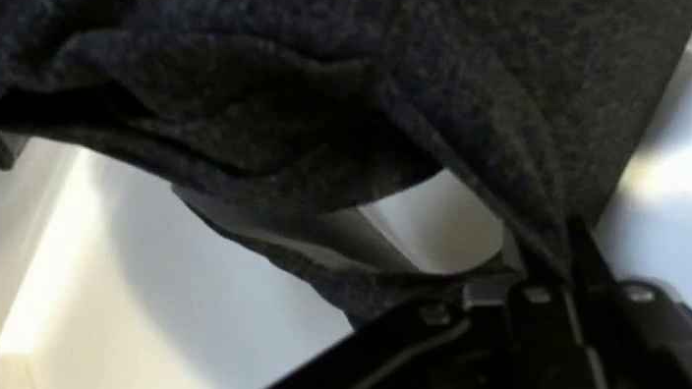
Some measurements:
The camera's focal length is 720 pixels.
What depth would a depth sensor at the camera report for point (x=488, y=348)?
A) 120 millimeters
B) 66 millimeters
A
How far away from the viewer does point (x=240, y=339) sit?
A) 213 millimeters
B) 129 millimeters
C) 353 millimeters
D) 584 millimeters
C
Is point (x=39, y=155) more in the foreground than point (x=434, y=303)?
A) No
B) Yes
A
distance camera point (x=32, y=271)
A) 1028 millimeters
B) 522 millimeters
B
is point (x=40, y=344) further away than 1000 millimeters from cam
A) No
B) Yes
A
